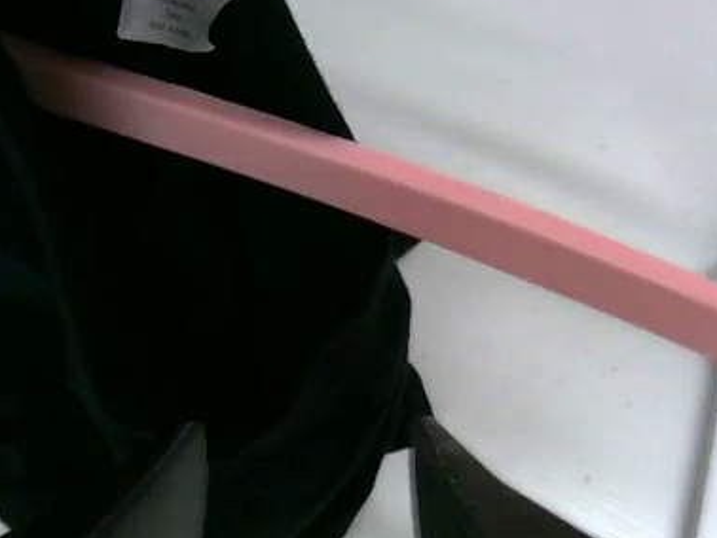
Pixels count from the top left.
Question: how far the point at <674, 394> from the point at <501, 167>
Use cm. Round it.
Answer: About 16 centimetres, straight-line.

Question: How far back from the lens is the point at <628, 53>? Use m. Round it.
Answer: The depth is 0.48 metres.

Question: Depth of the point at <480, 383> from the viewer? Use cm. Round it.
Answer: I'd estimate 38 centimetres.

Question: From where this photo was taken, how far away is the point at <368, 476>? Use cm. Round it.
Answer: Roughly 34 centimetres from the viewpoint.

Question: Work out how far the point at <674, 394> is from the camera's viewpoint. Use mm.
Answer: Roughly 368 millimetres.

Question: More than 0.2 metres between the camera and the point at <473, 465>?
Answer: no

